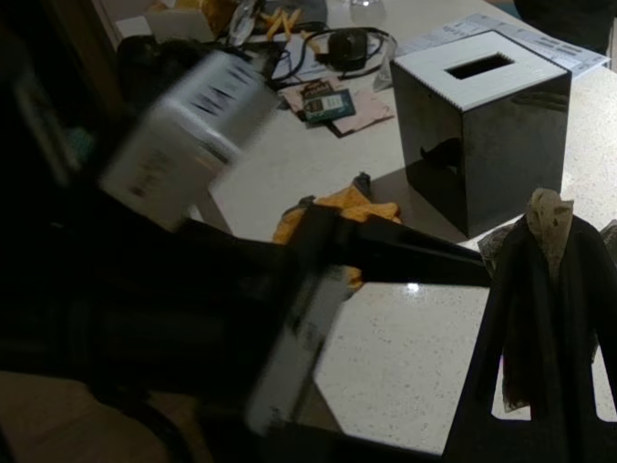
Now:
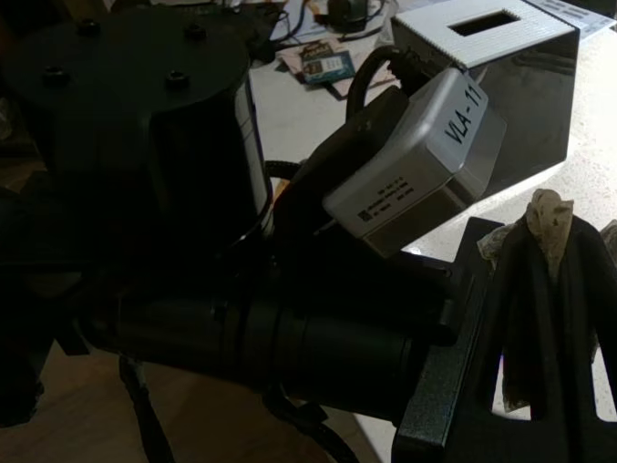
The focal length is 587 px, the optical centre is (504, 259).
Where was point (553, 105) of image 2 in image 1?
[547, 143]
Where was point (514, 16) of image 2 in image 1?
[508, 59]
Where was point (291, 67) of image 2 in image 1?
[292, 106]
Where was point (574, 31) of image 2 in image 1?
[567, 73]
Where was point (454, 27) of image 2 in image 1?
[450, 71]
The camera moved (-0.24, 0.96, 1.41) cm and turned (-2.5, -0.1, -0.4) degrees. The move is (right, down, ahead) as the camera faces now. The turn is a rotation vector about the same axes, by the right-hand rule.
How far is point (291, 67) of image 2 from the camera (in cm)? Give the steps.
Match in image 1: (292, 106)
Lens distortion: small
Corrected for the turn = (292, 106) rotated by (2.5, 0.1, 0.4) degrees = (292, 77)
Parallax in y = 77 − 67 = 10 px
Pixels from centre = 77 − 259 = -182 px
Depth = (focal length × move down − pixels from centre × move ahead) ÷ parallax = (587 × 0.96 − (-182) × 1.41) ÷ 10 = (563.52 − (-256.62)) ÷ 10 = 820.14 ÷ 10 = 82.0 cm
